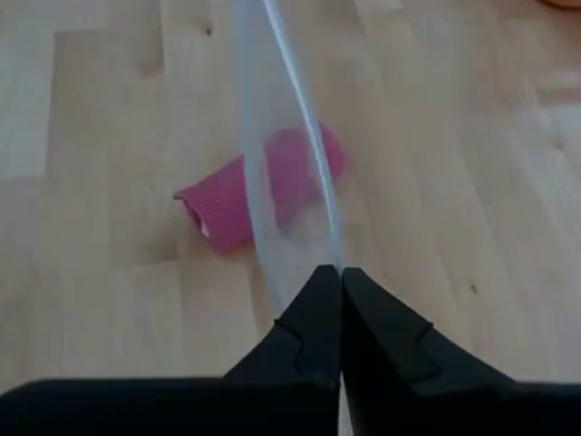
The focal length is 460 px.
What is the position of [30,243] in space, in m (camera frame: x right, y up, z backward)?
(-0.166, -0.016, -0.295)

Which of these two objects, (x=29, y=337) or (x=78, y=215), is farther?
(x=78, y=215)

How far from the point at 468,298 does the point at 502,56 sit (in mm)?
230

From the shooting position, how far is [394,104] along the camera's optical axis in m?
0.366

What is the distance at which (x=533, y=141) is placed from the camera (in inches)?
14.17

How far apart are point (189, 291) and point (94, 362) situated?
6.6 centimetres

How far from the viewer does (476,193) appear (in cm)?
33.5

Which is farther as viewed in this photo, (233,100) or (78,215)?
(233,100)

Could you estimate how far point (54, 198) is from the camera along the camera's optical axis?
310 millimetres

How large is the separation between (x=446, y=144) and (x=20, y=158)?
31.2 cm

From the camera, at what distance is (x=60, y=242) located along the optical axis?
0.297 meters

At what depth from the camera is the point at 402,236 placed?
1.037 ft

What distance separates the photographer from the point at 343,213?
0.320 metres

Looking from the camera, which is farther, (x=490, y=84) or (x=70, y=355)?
(x=490, y=84)

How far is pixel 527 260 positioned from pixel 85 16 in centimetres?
39.7

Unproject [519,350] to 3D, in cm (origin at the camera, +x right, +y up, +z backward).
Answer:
(14.3, -8.2, -28.8)

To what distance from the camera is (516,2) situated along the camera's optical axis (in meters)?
0.431

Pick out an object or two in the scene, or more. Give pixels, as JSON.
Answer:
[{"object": "clear bag", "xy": [283, 161]}]
